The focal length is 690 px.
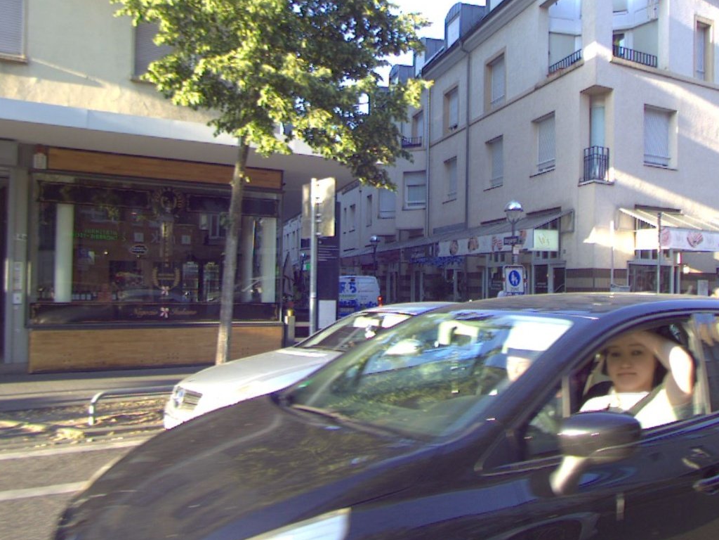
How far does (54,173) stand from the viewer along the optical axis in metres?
11.7

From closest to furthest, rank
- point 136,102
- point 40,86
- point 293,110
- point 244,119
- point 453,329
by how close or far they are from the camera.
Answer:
point 453,329 → point 293,110 → point 244,119 → point 40,86 → point 136,102

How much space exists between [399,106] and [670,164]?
1392 centimetres

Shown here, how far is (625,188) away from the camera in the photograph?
19.0m

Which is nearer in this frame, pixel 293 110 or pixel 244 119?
pixel 293 110

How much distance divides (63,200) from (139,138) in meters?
1.80

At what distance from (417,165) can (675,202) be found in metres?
13.0

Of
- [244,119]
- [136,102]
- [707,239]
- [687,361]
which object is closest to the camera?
[687,361]

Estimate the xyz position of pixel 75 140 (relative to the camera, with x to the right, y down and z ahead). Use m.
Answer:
(-4.73, -2.07, 11.51)

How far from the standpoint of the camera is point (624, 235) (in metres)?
18.9

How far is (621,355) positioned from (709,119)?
20.7m

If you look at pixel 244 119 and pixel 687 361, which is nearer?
pixel 687 361

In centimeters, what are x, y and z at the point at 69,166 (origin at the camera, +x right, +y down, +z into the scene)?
(-490, -167, 1166)

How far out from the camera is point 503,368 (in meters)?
3.52

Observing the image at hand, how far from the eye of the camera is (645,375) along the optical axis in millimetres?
3165

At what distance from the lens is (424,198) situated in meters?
29.9

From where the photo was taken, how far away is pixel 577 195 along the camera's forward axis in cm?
1878

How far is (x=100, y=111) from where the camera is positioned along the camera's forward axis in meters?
10.2

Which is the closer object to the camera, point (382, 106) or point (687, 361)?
point (687, 361)

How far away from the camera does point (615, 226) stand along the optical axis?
18702mm

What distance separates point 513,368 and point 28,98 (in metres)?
8.75

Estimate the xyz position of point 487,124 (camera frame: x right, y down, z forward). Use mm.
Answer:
(4509, -4901, 24259)

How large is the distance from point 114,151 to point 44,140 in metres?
1.13
